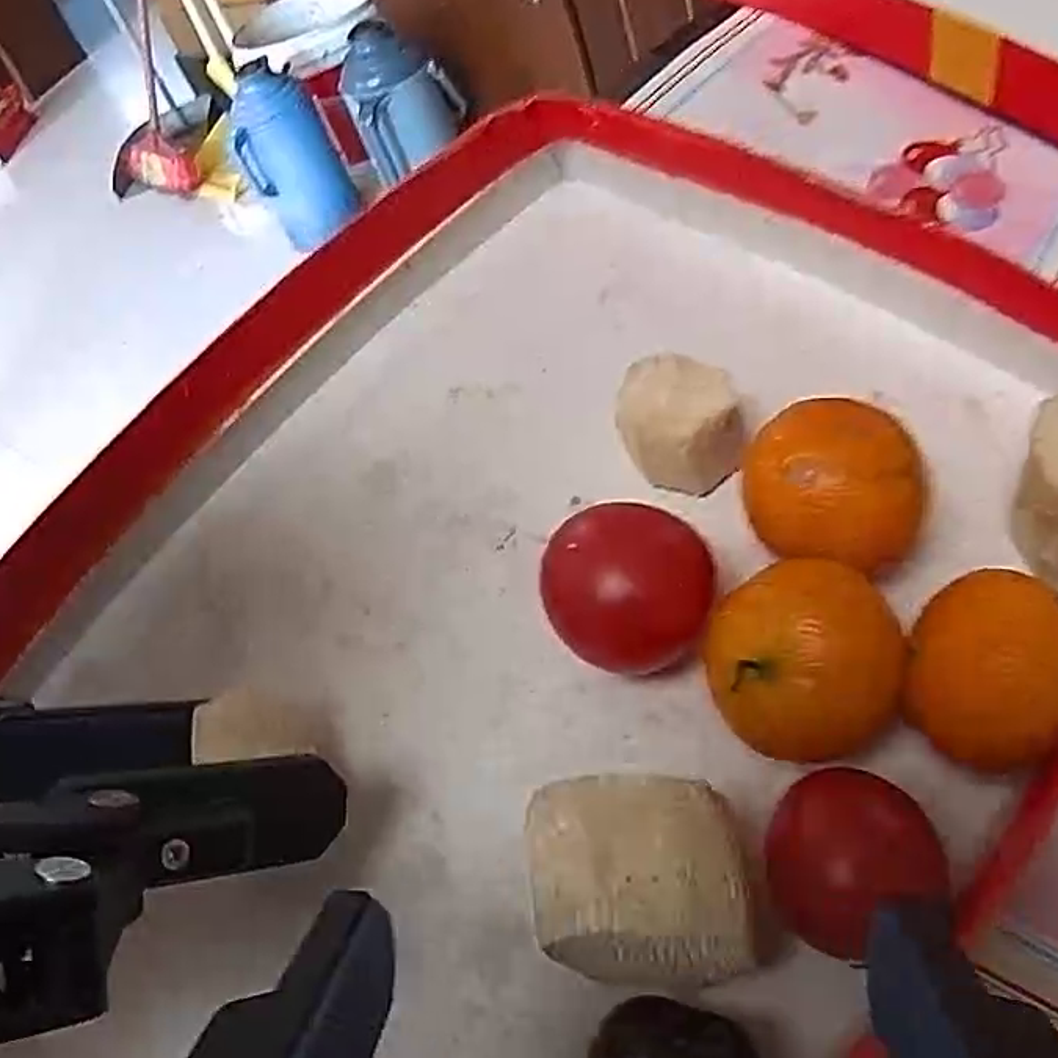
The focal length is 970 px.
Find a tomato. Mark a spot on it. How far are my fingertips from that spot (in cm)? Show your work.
Where the fingertips would meet: at (632, 925), depth ≈ 12.9 cm
Tomato: at (853, 861), depth ≈ 14.6 cm
Ahead = object depth - fingertip depth = 14.6 - 12.9 = 1.7 cm
Right of the fingertips ≈ 3.5 cm
Down from the fingertips ≈ -0.5 cm
Distance = sqrt(ahead^2 + right^2 + down^2) = sqrt(1.7^2 + 3.5^2 + (-0.5)^2) = 3.9 cm
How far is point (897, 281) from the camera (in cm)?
21.3
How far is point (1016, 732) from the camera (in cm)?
15.1
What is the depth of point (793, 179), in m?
0.211
